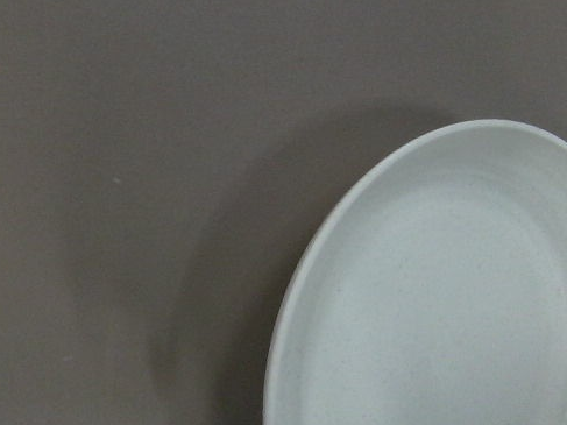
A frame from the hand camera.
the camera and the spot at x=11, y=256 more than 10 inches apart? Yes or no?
No.
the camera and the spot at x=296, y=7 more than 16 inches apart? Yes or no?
No.
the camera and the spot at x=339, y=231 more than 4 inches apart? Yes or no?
Yes.
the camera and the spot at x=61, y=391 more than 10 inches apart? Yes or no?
No.
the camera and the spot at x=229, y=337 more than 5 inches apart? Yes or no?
Yes.
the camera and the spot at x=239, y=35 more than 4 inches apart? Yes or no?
Yes.
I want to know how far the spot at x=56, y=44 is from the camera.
Somewhere near 6.3 inches.
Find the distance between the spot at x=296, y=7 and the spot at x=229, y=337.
Roughly 4.8 inches.
